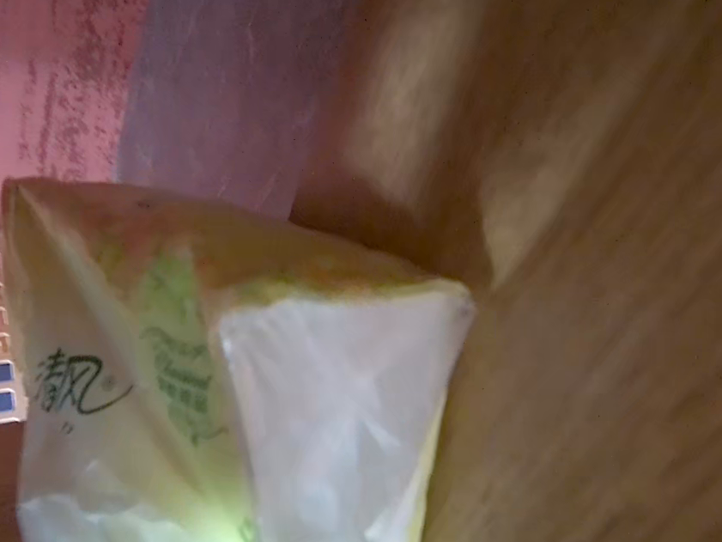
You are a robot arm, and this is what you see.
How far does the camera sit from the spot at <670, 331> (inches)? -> approximately 3 in
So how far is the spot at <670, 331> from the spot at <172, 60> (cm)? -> approximately 24 cm
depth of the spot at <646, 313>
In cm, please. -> approximately 7 cm
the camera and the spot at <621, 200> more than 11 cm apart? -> no
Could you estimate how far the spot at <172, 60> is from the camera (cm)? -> approximately 26 cm
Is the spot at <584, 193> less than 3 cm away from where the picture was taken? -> no
